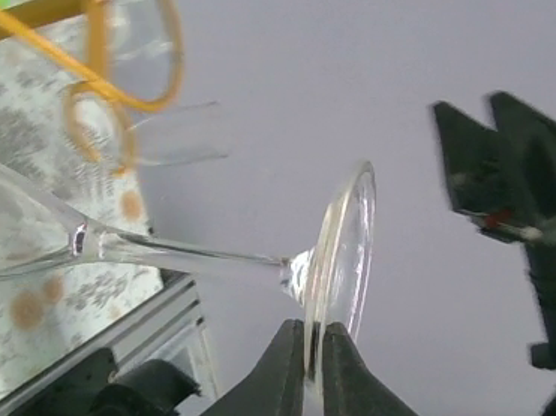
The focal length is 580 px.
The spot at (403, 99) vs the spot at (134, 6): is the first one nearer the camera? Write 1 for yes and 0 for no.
0
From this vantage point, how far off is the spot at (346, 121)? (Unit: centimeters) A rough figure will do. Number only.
74
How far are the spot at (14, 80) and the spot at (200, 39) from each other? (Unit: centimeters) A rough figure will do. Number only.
25
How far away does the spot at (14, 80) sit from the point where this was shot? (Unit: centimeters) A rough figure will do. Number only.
63
